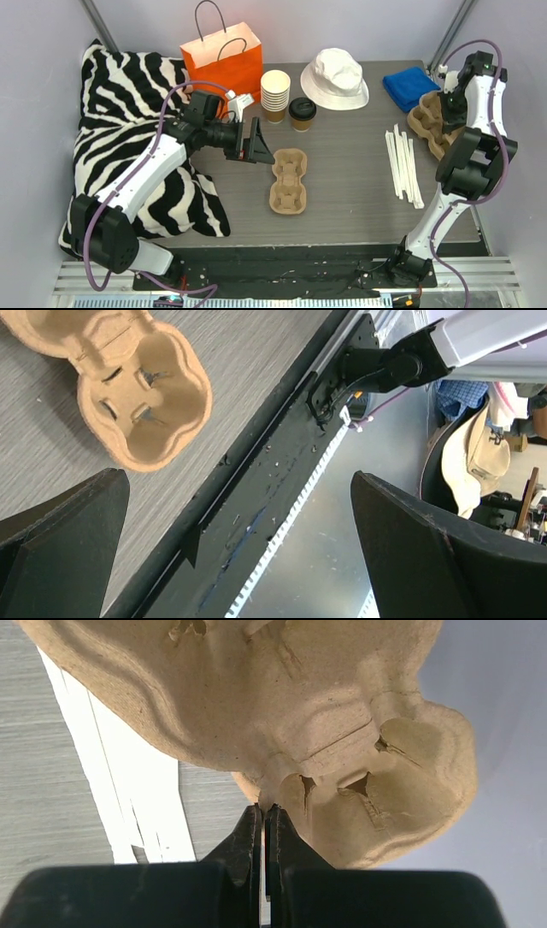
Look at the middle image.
Q1. how far left-right is the two-cup pulp carrier located at x=92, y=316 relative to the hand
Give it in inches. Reply in plain English.
A1. My estimate is 3.9 inches left.

Q2. What's the along-axis gap between the gripper tips and the two-cup pulp carrier located at x=92, y=316, in inches? Reply in plain English.
A2. 5.7 inches.

